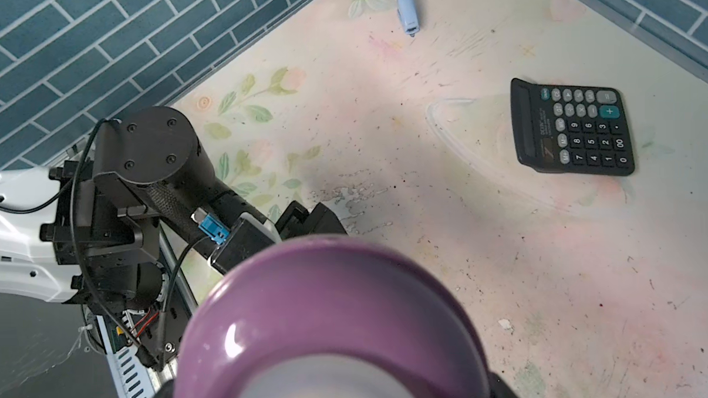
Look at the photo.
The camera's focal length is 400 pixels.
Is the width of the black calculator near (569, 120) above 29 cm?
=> No.
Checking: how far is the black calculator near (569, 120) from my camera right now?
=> Roughly 20.3 in from the viewpoint.
